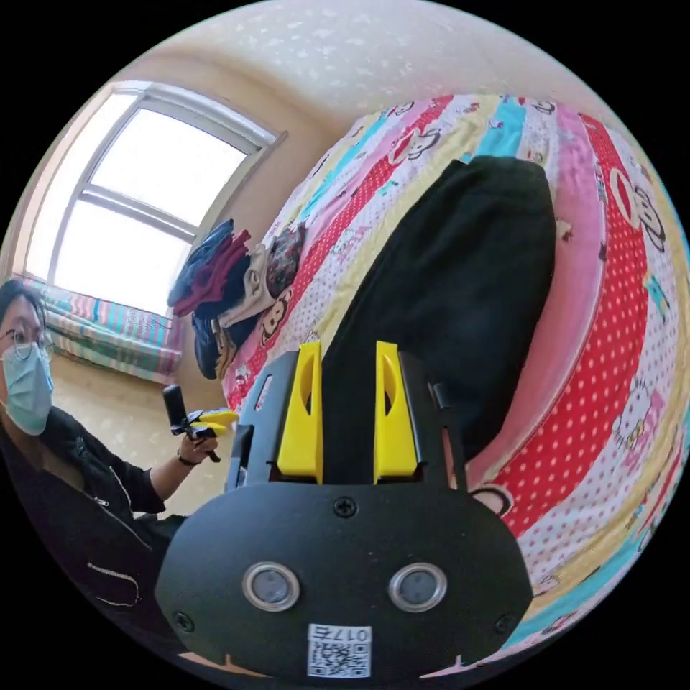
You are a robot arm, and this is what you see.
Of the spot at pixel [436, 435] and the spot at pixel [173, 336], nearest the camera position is the spot at pixel [436, 435].
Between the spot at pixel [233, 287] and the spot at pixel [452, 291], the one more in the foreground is the spot at pixel [452, 291].
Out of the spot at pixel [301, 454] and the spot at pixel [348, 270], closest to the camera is the spot at pixel [301, 454].
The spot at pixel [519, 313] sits 15.7 centimetres from the camera.
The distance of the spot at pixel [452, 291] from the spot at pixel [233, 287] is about 51.5 centimetres.
